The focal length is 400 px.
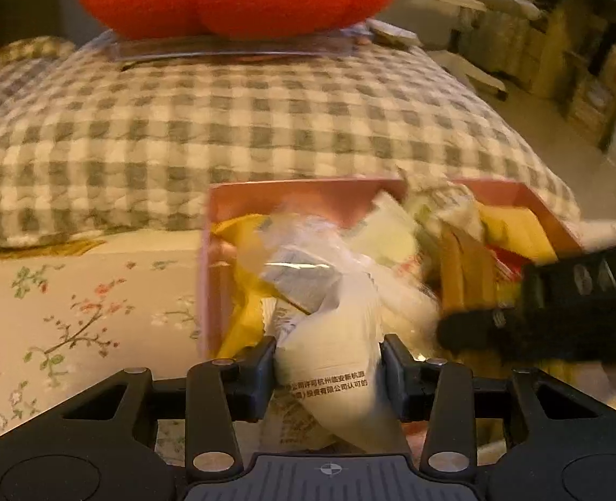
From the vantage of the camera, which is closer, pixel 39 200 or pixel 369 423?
pixel 369 423

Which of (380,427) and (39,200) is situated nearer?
(380,427)

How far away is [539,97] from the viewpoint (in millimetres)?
1811

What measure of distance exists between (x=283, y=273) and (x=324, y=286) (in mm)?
19

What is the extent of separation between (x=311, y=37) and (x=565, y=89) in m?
2.054

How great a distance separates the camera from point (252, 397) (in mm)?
96

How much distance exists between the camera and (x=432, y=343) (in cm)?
17.3

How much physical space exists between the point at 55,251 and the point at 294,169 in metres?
0.187

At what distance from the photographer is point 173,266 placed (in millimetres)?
258

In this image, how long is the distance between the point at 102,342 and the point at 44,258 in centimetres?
9.2

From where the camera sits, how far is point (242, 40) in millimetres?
351

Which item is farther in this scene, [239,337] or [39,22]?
[39,22]

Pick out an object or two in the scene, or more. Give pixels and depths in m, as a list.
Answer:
- white pouch (332, 350): 0.120 m

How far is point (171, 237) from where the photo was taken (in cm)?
27.9

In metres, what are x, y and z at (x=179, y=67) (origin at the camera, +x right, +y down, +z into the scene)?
(-0.125, -0.173, 0.343)

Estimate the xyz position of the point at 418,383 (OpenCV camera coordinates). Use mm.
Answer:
(29, 35, 99)

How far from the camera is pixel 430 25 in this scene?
1848 mm

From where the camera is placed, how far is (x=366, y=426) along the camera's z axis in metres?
0.113
